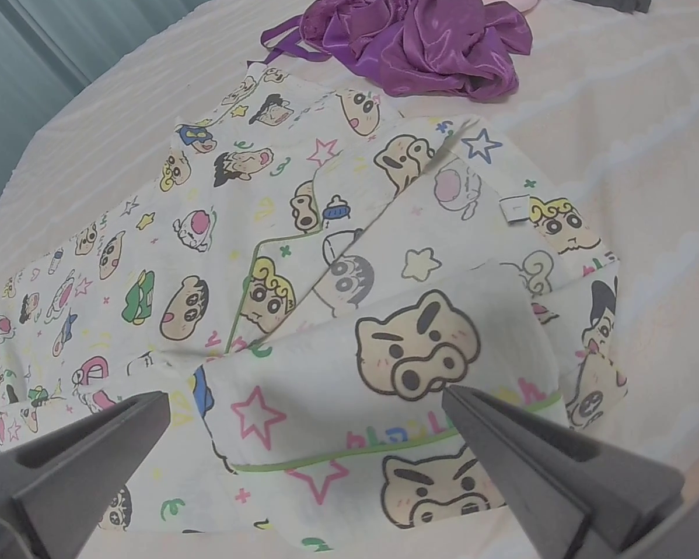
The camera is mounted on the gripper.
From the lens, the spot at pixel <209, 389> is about 14 centimeters away.
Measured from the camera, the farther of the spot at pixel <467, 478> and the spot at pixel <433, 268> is the spot at pixel <433, 268>.
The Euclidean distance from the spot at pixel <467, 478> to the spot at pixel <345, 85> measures 32 centimeters.
